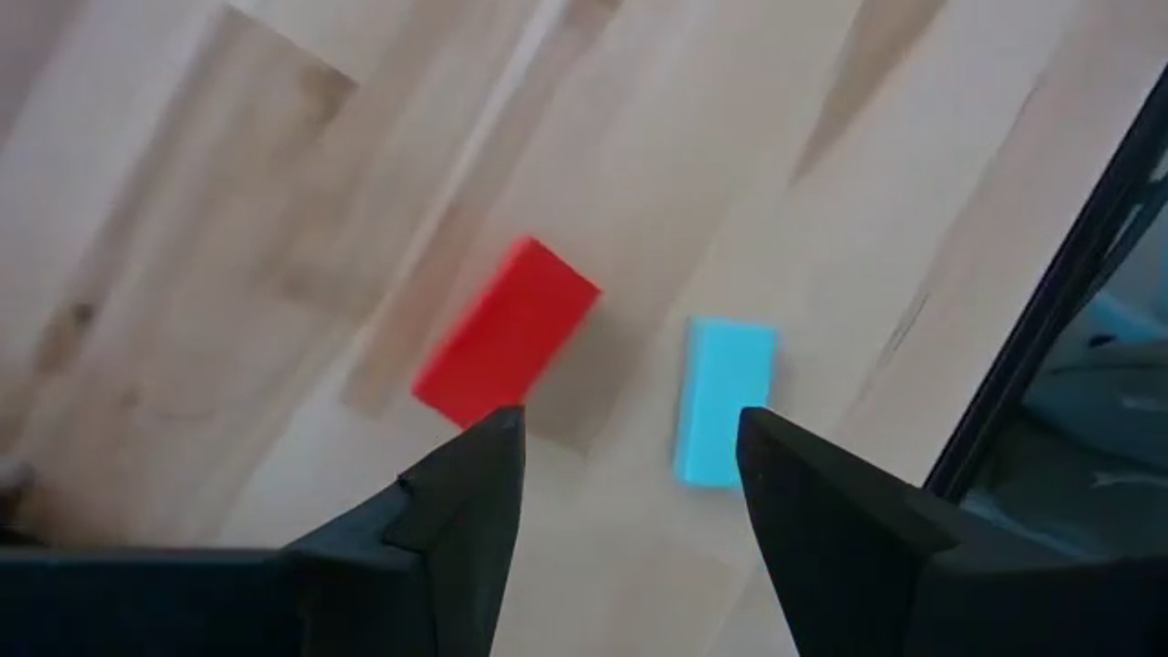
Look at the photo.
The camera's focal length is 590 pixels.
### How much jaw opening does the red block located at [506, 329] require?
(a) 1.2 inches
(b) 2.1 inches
a

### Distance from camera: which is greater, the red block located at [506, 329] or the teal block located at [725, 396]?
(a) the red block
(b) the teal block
b

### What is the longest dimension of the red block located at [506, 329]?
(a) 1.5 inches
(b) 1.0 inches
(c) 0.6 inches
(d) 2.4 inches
d

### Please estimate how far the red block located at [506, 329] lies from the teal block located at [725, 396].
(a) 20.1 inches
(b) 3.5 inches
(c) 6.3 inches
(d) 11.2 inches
b

